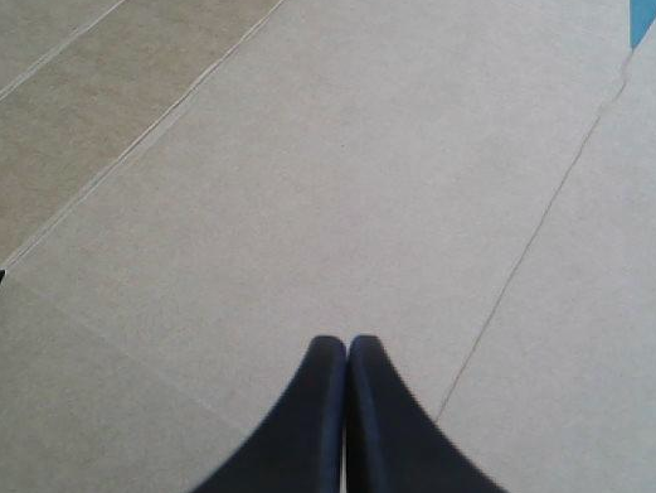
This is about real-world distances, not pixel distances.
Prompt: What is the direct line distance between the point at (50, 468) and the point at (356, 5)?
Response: Approx. 28.0 cm

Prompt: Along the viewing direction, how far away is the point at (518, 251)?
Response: Approx. 27.2 cm

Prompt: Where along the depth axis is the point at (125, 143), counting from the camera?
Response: Approx. 31.3 cm

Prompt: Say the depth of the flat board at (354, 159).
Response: Approx. 30.1 cm

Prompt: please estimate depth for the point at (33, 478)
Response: Approx. 23.4 cm

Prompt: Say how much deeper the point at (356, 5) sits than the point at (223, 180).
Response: Approx. 6.1 cm

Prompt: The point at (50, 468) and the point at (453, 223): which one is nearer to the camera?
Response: The point at (50, 468)

